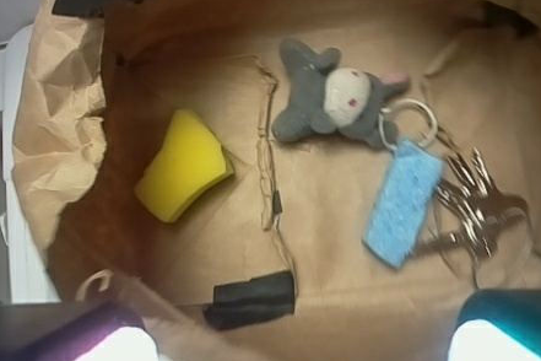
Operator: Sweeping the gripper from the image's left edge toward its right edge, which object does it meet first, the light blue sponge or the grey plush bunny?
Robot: the grey plush bunny
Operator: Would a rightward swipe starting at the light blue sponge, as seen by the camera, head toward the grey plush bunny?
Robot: no
